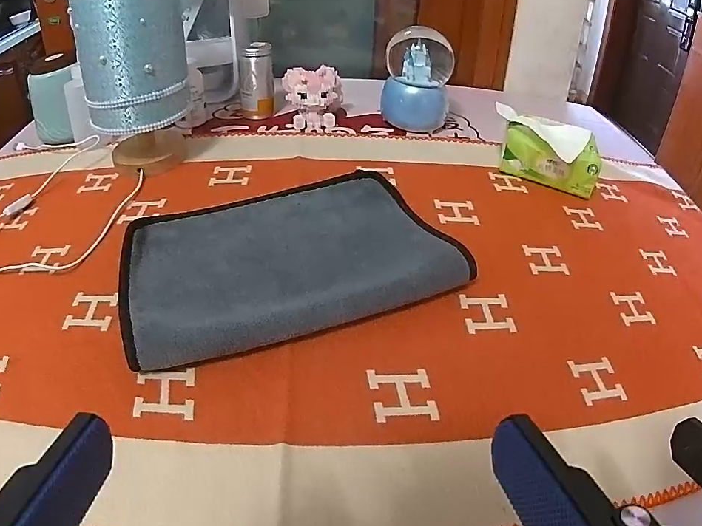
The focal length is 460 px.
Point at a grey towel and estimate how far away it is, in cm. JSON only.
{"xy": [223, 280], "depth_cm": 38.7}
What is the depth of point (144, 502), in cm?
25.9
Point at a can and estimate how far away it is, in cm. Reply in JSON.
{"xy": [256, 73], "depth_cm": 60.5}
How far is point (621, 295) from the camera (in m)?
0.383
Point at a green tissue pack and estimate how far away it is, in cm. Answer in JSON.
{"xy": [552, 154], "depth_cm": 48.1}
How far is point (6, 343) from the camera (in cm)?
34.9
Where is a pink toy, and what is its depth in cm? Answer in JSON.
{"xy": [314, 94], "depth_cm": 59.6}
